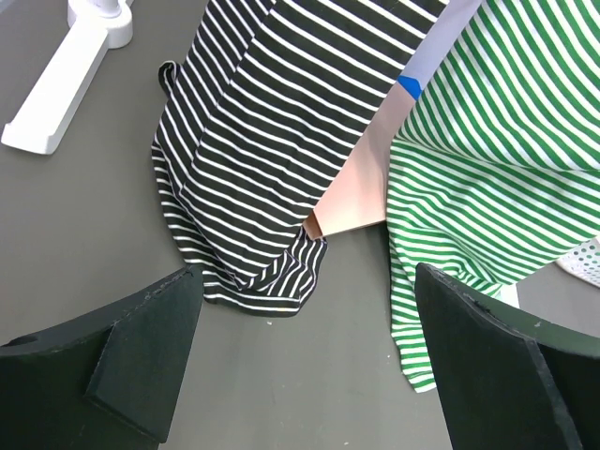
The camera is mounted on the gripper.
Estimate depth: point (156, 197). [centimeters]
Looking through the camera, point (156, 197) is about 33 cm away.
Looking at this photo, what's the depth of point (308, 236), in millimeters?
The depth of point (308, 236) is 366 mm.
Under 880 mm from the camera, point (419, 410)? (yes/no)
Yes
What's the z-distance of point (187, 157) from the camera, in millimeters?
Looking through the camera, point (187, 157) is about 271 mm away.
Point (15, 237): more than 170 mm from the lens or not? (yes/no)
Yes
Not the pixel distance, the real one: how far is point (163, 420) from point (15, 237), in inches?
From point (163, 420) to point (15, 237) it is 9 in.
